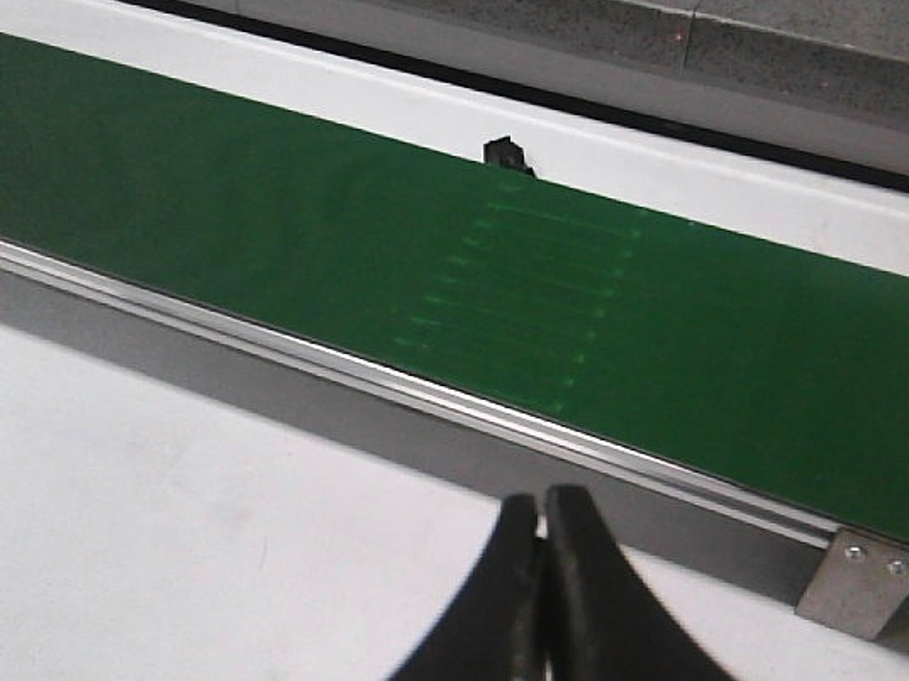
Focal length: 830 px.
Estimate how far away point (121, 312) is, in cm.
42.4
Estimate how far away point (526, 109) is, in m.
0.610
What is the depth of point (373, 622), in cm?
34.6
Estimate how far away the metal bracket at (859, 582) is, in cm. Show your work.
Actual size ≈ 3.4 cm
Opposite edges: (822, 563), (900, 604)
Size in the image = √((900 - 822)² + (604 - 563)²) = 88 px
Distance from the camera = focal length × actual size / size in the image = 830 × 3.4 / 88 = 32.1 cm
